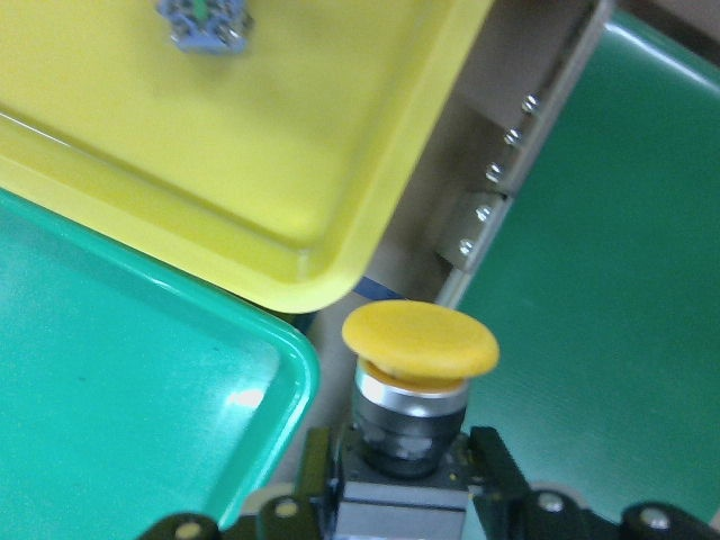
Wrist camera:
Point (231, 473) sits 286 mm from the camera.
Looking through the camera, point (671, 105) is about 194 mm away.
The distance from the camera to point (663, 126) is 195 mm.
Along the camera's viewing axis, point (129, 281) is 268 mm out.
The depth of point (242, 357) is 278 mm.
